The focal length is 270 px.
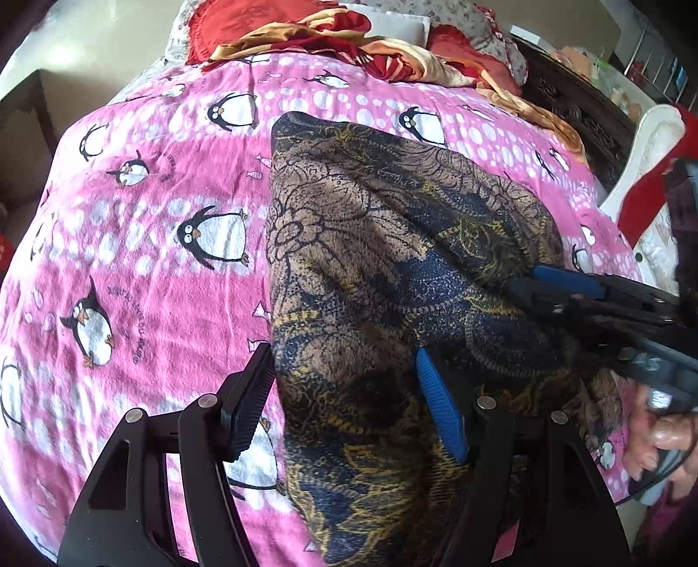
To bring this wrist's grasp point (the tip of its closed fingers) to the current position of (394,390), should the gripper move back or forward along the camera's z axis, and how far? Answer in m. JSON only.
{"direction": "back", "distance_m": 0.028}

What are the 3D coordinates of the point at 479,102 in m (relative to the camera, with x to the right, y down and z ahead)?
(0.201, -0.274, 0.298)

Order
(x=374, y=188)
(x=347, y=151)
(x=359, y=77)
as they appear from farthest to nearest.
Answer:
(x=359, y=77)
(x=347, y=151)
(x=374, y=188)

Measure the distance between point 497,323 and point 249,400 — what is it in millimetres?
119

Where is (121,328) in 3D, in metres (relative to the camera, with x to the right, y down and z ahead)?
(-0.136, 0.026, 0.120)

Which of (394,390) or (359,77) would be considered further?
(359,77)

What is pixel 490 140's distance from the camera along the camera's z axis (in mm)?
242

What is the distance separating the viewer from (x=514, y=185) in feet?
0.640

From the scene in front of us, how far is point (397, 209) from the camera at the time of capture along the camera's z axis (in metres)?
0.135

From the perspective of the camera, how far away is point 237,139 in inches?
7.90

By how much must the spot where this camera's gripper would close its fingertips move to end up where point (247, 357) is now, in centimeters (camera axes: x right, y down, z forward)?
(-5.3, 0.5, 0.6)

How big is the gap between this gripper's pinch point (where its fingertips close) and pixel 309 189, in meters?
0.086

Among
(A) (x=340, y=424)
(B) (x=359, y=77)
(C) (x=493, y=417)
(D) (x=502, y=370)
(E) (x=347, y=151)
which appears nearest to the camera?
(C) (x=493, y=417)

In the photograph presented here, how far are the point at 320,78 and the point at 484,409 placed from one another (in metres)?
0.324

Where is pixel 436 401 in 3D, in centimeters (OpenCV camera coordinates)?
(3.4, 4.3, 8.9)

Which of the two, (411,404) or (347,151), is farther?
(347,151)

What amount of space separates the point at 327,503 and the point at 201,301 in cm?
12.7

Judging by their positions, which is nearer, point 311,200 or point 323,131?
point 311,200

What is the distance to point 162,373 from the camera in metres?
0.119

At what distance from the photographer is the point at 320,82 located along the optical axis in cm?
23.0

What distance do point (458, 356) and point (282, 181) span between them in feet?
0.431

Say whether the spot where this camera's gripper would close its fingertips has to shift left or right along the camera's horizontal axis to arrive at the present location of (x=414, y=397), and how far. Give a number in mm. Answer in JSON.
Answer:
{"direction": "right", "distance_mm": 29}

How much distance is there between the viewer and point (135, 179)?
0.159m

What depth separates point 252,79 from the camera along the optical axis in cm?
21.8

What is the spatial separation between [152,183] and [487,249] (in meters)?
0.248

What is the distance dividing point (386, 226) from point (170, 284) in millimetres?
133

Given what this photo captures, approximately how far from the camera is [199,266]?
0.152 metres
